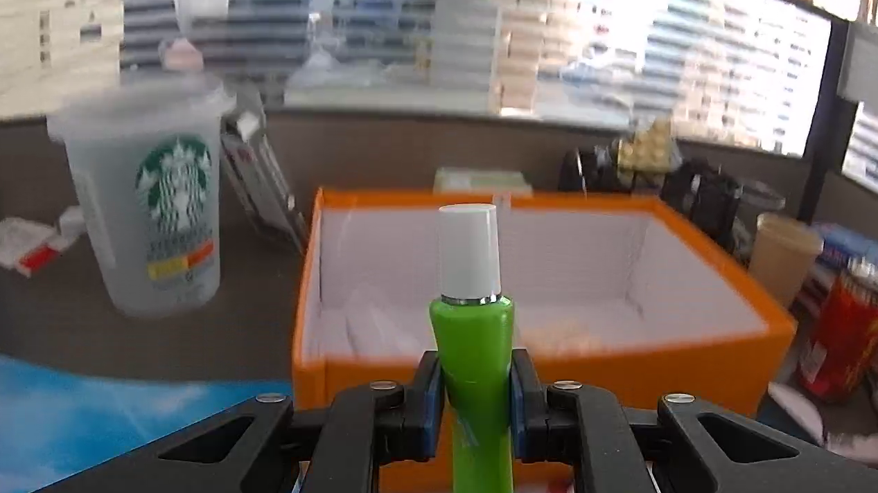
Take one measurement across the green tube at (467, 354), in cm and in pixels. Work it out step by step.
Physical span ≈ 1.7 cm
Opposite edges: (437, 354), (511, 354)
Apparent span = 511 - 437 = 74 px
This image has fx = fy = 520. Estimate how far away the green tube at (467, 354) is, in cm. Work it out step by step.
Depth = focal length · physical span / apparent span = 520 · 1.7 / 74 = 11.9 cm
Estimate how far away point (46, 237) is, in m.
0.432
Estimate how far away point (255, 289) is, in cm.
42.4
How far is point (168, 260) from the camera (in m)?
0.348
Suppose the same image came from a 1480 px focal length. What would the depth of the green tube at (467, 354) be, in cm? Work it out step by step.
Depth = focal length · physical span / apparent span = 1480 · 1.7 / 74 = 34.0 cm
